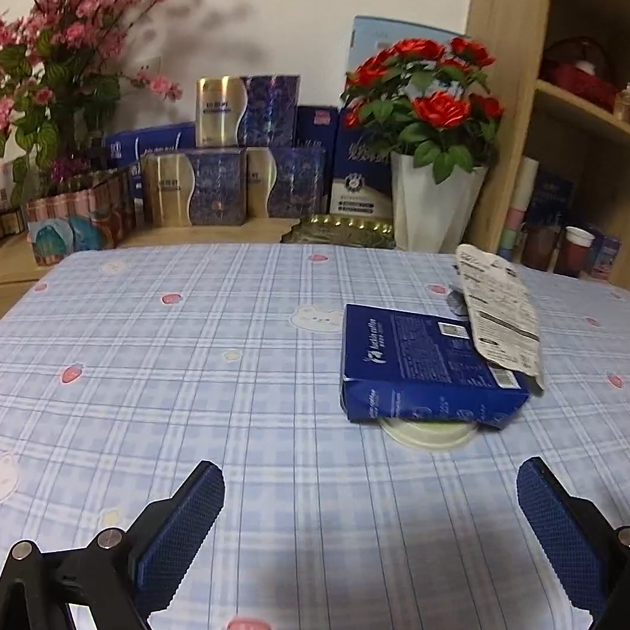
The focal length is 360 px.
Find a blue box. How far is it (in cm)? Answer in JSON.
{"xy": [404, 365], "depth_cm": 28.0}
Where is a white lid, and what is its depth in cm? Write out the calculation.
Pixel: (424, 435)
Edges: (387, 433), (472, 437)
Apparent size = √((472 - 387)² + (437 - 433)²) = 85 px
Physical size ≈ 6.8 cm
Distance from the camera = focal length × physical size / apparent size = 360 × 6.8 / 85 = 28.8 cm
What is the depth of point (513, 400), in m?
0.270
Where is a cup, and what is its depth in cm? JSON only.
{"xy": [578, 240], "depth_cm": 65.5}
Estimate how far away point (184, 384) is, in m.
0.289
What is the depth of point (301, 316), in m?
0.396
